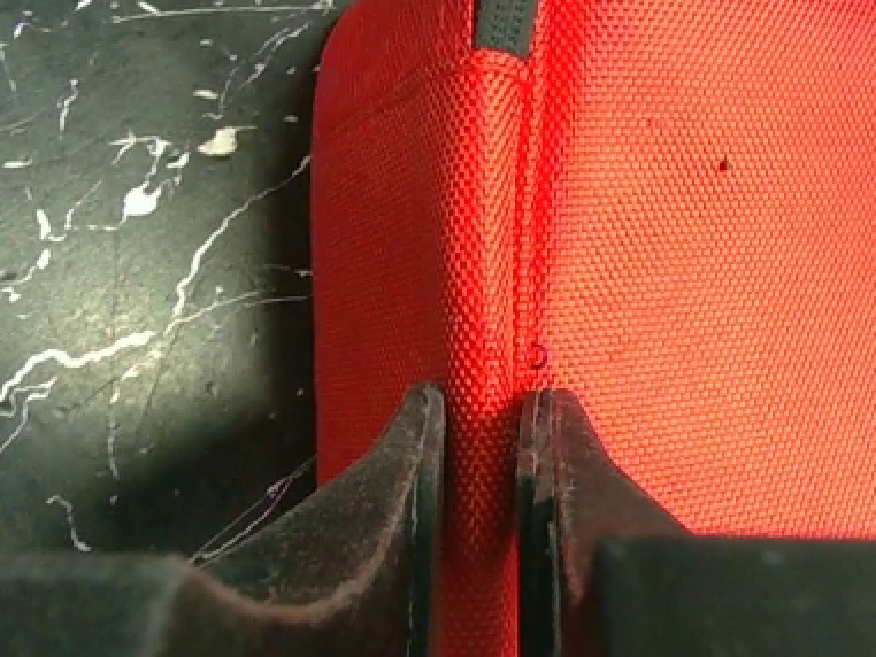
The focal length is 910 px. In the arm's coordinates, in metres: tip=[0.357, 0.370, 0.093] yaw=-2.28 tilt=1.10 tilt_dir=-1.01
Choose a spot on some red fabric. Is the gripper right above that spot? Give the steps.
Red fabric: pixel (821, 141)
Spot straight below the gripper: (495, 401)
Offset right in the picture ~ 0.063 m
Offset up in the picture ~ 0.050 m
Picture right, in the arm's axes = (cos(yaw), sin(yaw)) = (cos(-2.28), sin(-2.28)) = (-0.651, -0.759)
Picture up, in the arm's axes = (-sin(yaw), cos(yaw)) = (0.759, -0.651)
Move = offset right * picture right + offset up * picture up = 0.063 * (-0.651, -0.759) + 0.050 * (0.759, -0.651) = (-0.003, -0.080) m
Target = tip + move = (0.357, 0.370) + (-0.003, -0.080) = (0.354, 0.290) m
Length of the move = sqrt((-0.003)**2 + (-0.080)**2) = 0.080 m
Lined up (within 0.02 m)? 0.080 >= 0.02, so no
